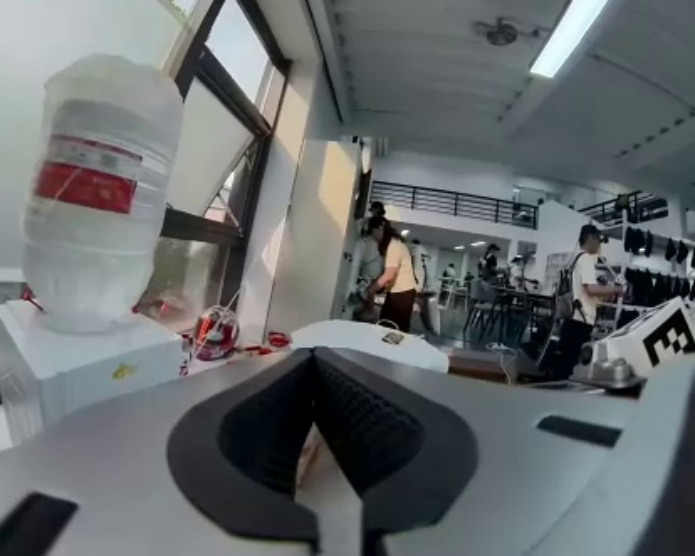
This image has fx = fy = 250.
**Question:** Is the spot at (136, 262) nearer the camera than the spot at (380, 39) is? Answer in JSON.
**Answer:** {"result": true}

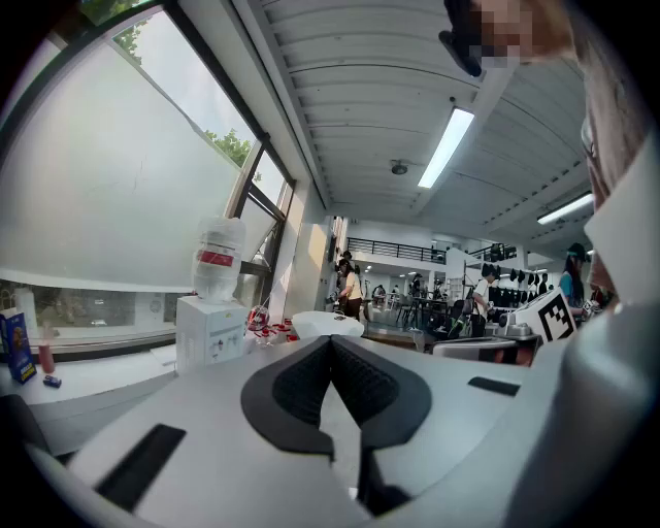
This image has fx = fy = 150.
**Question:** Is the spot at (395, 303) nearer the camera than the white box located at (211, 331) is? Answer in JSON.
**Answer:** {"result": false}

